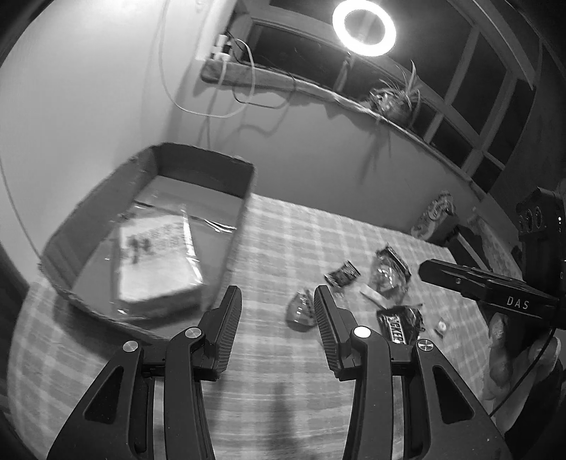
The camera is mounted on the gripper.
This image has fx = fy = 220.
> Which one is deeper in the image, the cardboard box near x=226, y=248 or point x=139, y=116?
Point x=139, y=116.
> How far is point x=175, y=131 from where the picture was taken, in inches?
Around 23.9 inches.
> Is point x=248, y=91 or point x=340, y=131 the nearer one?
Point x=248, y=91.
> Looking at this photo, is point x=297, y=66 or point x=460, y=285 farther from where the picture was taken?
Point x=297, y=66.
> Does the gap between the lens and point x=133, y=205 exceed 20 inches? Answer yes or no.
No.
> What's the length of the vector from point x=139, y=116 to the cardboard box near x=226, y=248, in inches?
Around 14.4 inches.
